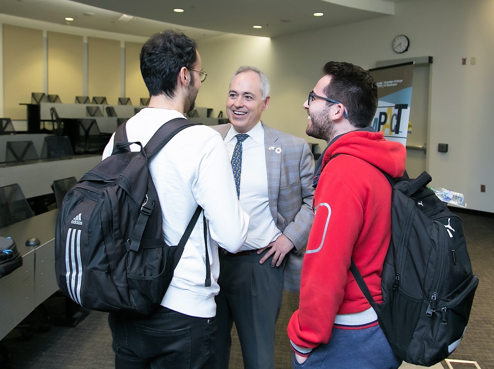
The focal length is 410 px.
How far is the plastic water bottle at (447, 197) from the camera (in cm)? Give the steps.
Edges: (429, 188), (464, 198)
Physical size ≈ 13.0 cm
Apparent size = √((464 − 429)² + (198 − 188)²) = 36 px
Distance = focal length × physical size ÷ apparent size = 410 × 13.0 ÷ 36 = 148.1 cm
